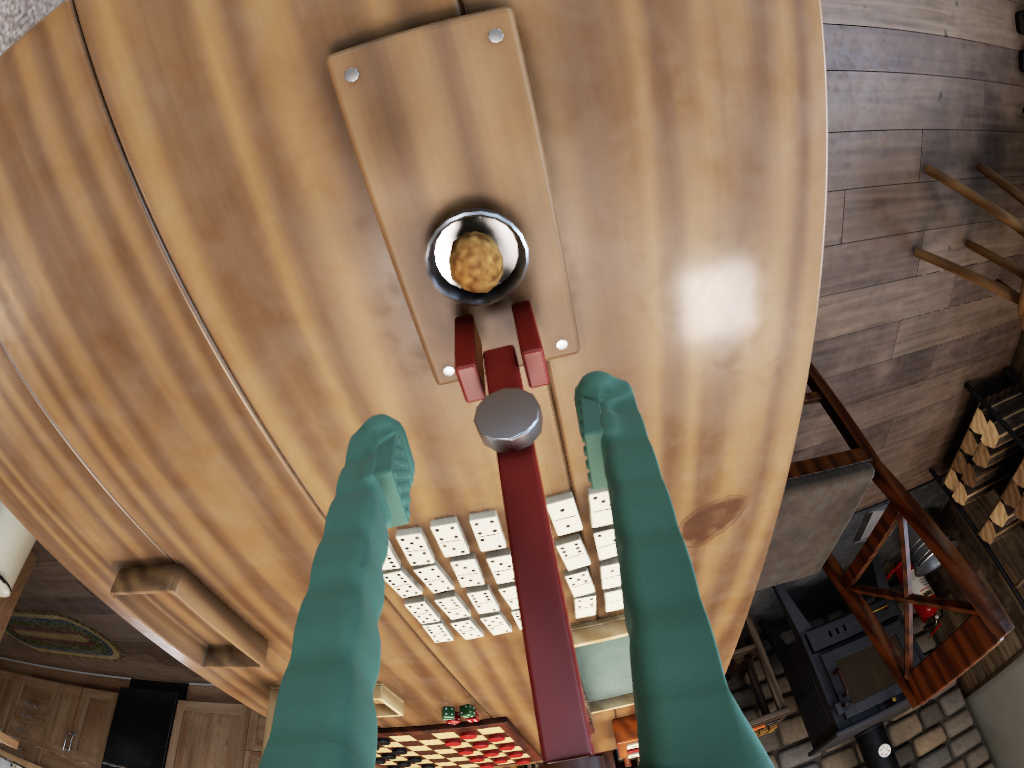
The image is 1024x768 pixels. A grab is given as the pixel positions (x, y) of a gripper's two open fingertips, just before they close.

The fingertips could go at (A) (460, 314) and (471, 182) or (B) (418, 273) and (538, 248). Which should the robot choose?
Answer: B

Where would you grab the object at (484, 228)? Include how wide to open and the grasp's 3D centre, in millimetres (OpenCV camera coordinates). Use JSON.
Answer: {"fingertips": [[408, 256], [543, 249]], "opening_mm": 78, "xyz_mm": [-20, -75, 290]}

